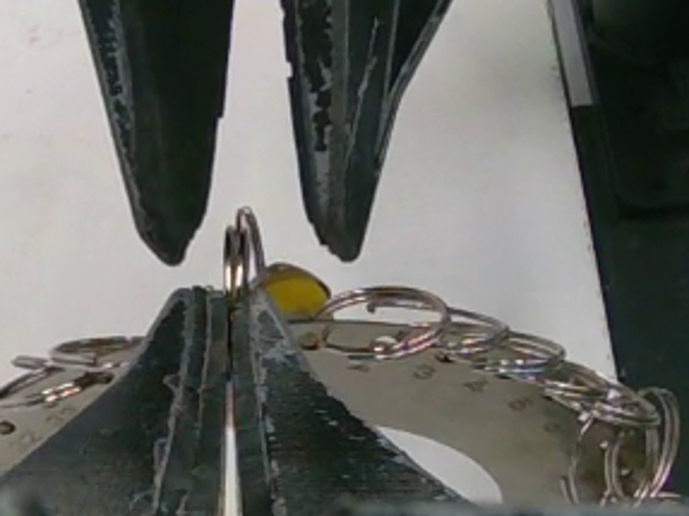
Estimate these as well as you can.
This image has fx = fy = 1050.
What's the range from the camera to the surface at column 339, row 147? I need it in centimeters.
13.9 centimeters
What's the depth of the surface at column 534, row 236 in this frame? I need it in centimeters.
40.2 centimeters
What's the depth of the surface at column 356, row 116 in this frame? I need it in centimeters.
14.2 centimeters
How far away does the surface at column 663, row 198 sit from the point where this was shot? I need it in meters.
0.399 meters
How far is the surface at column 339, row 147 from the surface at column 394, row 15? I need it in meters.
0.029 meters
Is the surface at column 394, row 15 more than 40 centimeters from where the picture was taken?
no
